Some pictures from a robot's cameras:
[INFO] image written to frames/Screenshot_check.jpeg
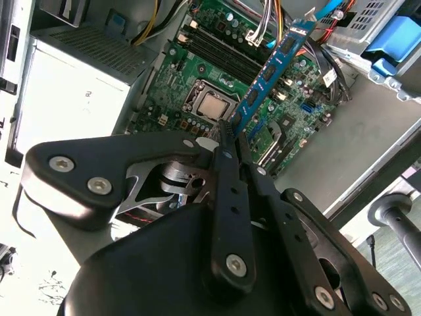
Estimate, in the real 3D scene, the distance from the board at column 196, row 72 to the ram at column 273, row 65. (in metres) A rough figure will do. 0.21 m
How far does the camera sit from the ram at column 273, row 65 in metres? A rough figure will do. 0.16 m
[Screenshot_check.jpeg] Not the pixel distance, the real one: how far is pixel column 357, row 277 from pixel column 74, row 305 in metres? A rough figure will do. 0.08 m
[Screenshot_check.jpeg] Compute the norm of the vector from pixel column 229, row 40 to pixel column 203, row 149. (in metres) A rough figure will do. 0.24 m
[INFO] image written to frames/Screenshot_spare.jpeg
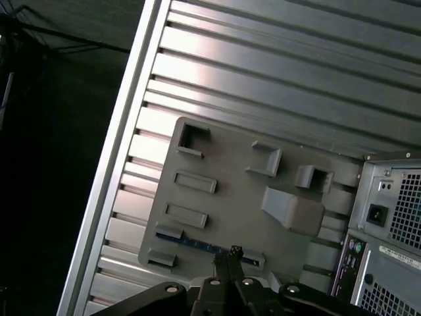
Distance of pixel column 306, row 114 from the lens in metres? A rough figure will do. 0.36 m
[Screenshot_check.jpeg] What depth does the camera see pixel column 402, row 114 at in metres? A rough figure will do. 0.27 m
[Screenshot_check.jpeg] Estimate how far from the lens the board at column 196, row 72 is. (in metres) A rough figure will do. 0.35 m
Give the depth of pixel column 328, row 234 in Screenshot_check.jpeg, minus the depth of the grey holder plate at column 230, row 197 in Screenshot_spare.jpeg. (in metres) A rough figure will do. -0.25 m
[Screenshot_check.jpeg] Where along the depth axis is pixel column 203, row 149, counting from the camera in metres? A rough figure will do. 0.13 m
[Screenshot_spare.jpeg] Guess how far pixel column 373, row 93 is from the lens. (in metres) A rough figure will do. 0.36 m
